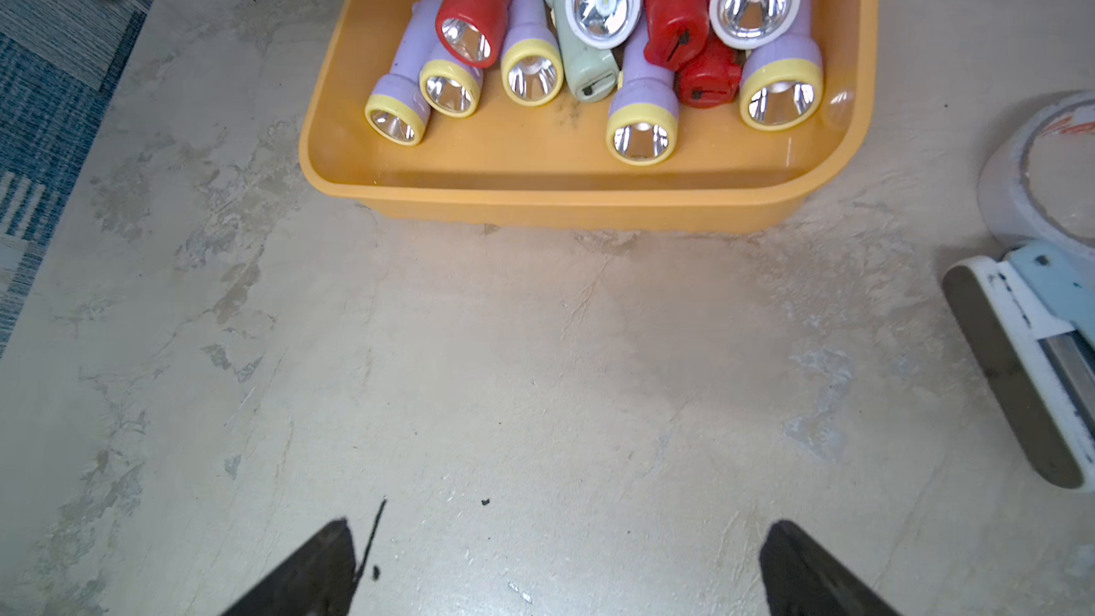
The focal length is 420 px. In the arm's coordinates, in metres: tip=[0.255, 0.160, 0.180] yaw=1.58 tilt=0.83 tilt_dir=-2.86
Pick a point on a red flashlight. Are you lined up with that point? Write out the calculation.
Red flashlight: pixel (473, 15)
Going straight down, the gripper lands at: (642, 500)
Offset right in the image: about -0.089 m
Offset up in the image: about 0.288 m
Image right, in the arm's axes = (cos(yaw), sin(yaw)) = (cos(1.58), sin(1.58)) = (-0.009, 1.000)
Image up, in the arm's axes = (-sin(yaw), cos(yaw)) = (-1.000, -0.009)
Move = offset right * image right + offset up * image up = -0.089 * (-0.009, 1.000) + 0.288 * (-1.000, -0.009) = (-0.287, -0.092) m
Target = tip + move = (0.255, 0.160) + (-0.287, -0.092) = (-0.032, 0.068) m
Distance to move = sqrt((-0.287)^2 + (-0.092)^2) = 0.301 m
Lined up (within 0.02 m)? 0.301 >= 0.02, so no
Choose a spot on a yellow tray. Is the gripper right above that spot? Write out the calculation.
Yellow tray: pixel (515, 165)
Going straight down, the gripper lands at: (642, 500)
Offset right in the image: about -0.086 m
Offset up in the image: about 0.227 m
Image right, in the arm's axes = (cos(yaw), sin(yaw)) = (cos(1.58), sin(1.58)) = (-0.009, 1.000)
Image up, in the arm's axes = (-sin(yaw), cos(yaw)) = (-1.000, -0.009)
Move = offset right * image right + offset up * image up = -0.086 * (-0.009, 1.000) + 0.227 * (-1.000, -0.009) = (-0.226, -0.088) m
Target = tip + move = (0.255, 0.160) + (-0.226, -0.088) = (0.029, 0.072) m
Distance to move = sqrt((-0.226)^2 + (-0.088)^2) = 0.243 m
Lined up (within 0.02 m)? 0.243 >= 0.02, so no
